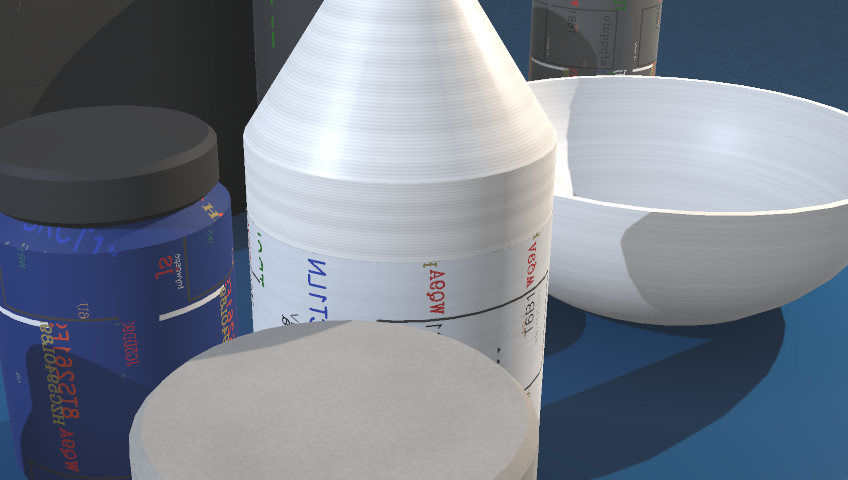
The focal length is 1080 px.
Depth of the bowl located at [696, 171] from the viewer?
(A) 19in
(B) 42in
A

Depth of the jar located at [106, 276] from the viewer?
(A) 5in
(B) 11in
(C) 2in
B

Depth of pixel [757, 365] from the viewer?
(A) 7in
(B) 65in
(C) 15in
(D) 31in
C

